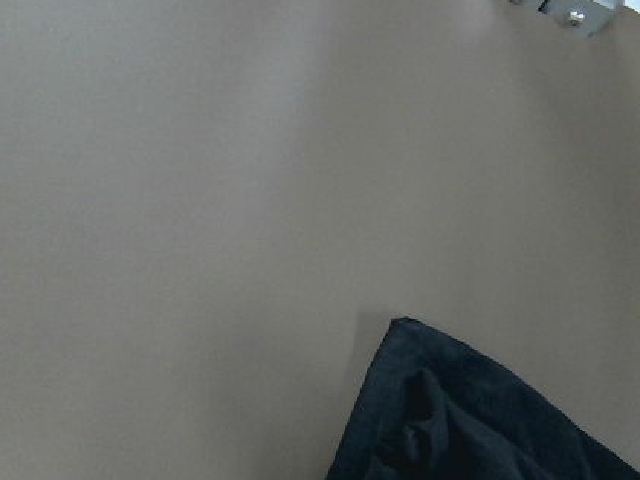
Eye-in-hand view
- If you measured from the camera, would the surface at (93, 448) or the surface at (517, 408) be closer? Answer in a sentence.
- Of the surface at (93, 448) and the surface at (517, 408), nearest the camera position is the surface at (93, 448).
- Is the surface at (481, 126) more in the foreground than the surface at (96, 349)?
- no
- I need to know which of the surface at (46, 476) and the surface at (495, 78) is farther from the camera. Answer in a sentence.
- Of the surface at (46, 476) and the surface at (495, 78), the more distant from the viewpoint is the surface at (495, 78).
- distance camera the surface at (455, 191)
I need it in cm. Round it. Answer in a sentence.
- The range from the camera to the surface at (455, 191) is 28cm.
